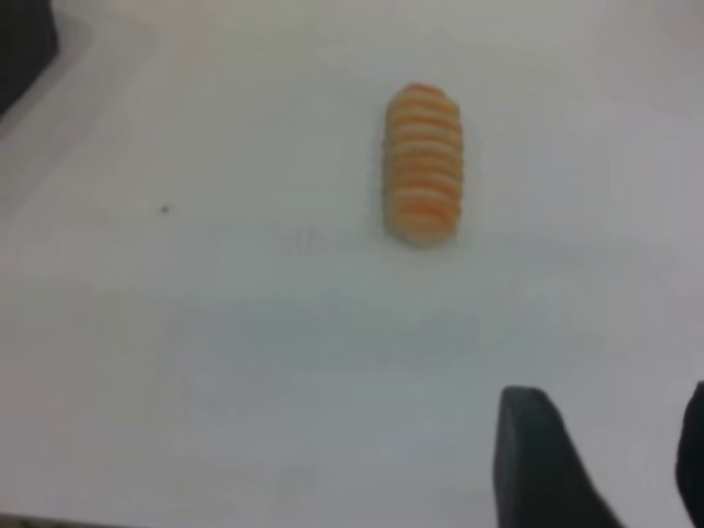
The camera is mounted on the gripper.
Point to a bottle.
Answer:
not in this picture
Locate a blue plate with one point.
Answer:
not in view
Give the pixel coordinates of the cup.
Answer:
cup not visible
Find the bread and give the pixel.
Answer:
(420, 163)
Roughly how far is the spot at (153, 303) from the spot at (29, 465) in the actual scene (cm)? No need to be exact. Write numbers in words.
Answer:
fourteen centimetres
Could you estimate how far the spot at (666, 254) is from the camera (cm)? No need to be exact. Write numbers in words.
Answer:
fifty-two centimetres
